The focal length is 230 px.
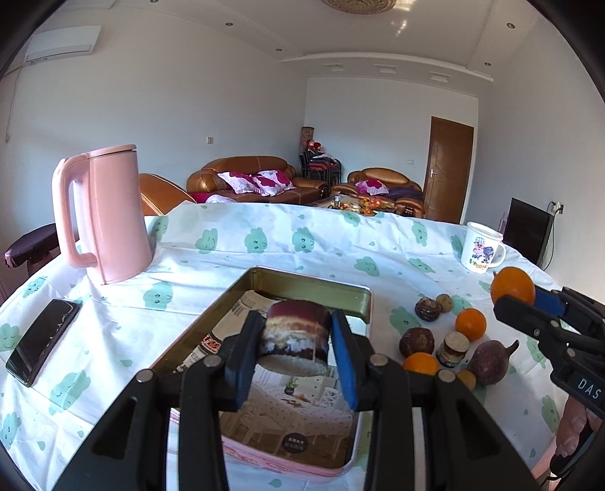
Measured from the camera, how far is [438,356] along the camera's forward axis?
0.20 m

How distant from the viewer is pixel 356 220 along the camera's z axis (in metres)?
0.48

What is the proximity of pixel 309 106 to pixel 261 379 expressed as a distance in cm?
524.4

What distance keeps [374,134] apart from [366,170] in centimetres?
83.0

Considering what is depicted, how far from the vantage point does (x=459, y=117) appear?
9.585 ft

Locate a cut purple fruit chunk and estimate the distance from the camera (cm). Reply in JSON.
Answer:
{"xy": [295, 332], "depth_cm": 9.6}

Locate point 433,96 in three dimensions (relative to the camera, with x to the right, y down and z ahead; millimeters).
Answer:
(2618, -3095, 2997)

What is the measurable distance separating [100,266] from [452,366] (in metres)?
0.50

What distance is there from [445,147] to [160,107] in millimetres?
4584

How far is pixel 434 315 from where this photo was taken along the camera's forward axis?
10.27 inches

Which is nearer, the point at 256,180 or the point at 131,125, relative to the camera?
the point at 131,125

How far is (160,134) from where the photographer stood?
194.2 cm

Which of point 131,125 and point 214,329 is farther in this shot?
point 131,125

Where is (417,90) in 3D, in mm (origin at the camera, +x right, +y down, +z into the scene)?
(2325, -3234, 3095)

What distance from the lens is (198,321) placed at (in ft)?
0.61

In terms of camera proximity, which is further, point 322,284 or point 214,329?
point 322,284

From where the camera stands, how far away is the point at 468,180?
3.31 metres

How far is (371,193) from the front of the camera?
3.38m
